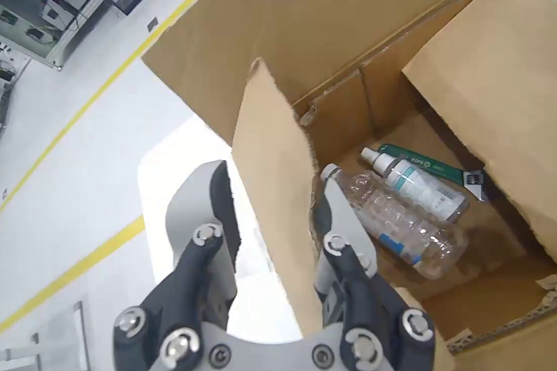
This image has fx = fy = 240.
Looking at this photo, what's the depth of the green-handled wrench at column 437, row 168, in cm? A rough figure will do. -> 30 centimeters
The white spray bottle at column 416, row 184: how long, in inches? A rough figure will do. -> 5 inches
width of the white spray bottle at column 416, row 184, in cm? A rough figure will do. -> 4 centimeters
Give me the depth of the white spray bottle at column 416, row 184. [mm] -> 267 millimeters
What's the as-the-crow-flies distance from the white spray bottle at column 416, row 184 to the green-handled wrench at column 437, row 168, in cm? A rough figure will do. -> 6 centimeters
